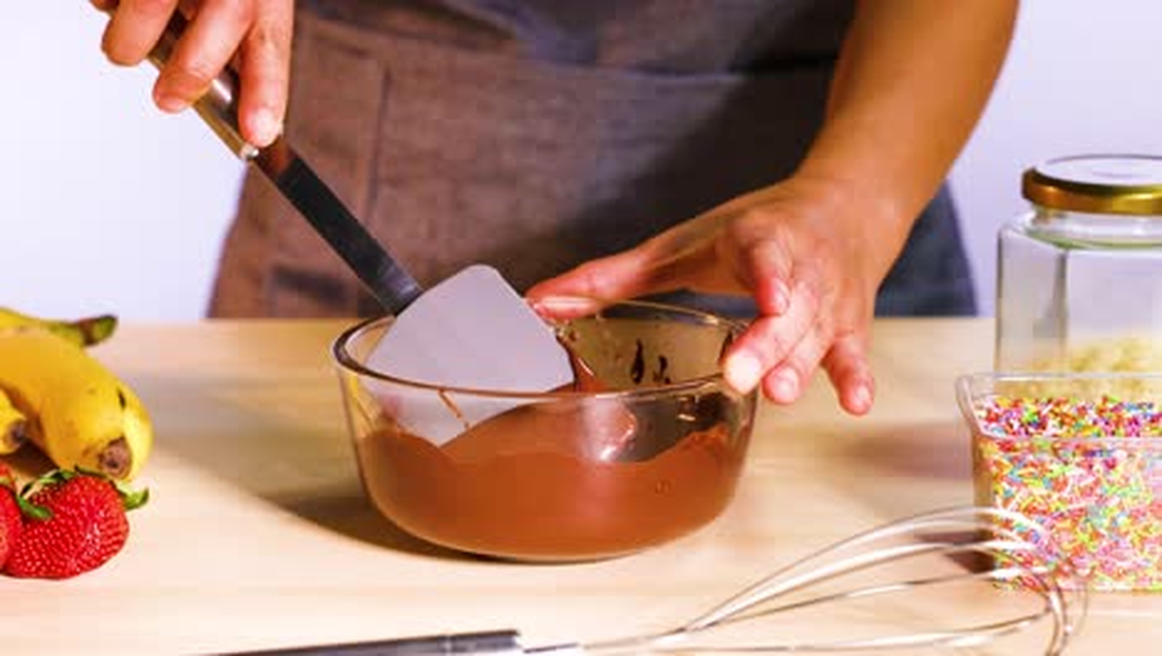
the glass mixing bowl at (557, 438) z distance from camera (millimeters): 1163
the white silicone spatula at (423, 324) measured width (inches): 2
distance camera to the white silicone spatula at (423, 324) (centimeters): 123
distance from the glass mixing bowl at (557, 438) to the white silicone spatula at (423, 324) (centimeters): 10
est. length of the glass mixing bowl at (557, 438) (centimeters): 16
